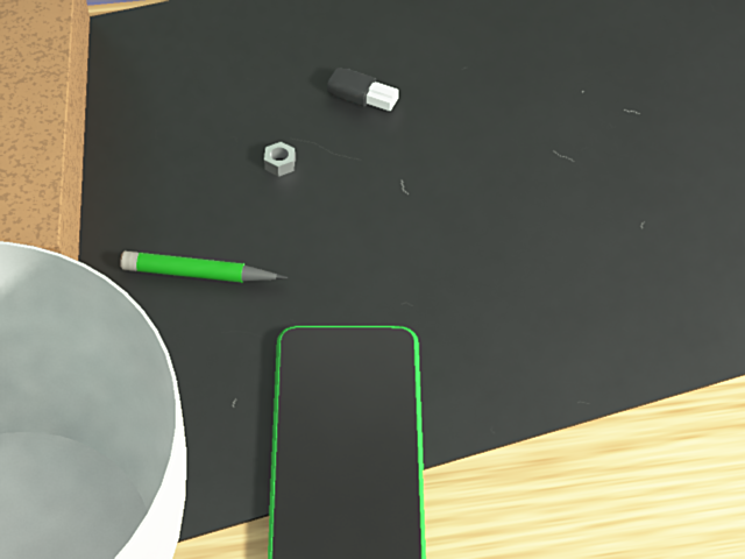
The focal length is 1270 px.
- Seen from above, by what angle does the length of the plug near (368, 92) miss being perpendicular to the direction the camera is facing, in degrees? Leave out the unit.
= 24
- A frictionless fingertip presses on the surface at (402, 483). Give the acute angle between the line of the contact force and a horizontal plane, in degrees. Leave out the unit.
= 90
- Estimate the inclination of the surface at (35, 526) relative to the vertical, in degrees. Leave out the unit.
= 90
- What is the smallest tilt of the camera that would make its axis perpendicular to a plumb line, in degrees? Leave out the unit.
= 53
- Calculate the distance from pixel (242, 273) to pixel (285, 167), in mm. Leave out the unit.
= 78
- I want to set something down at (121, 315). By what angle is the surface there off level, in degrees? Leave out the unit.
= 88
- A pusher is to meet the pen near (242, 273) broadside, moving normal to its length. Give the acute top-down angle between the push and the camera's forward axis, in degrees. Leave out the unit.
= 7
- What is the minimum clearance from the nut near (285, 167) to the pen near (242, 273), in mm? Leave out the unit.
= 68
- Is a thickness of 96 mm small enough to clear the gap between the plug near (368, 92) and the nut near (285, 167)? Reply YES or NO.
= NO
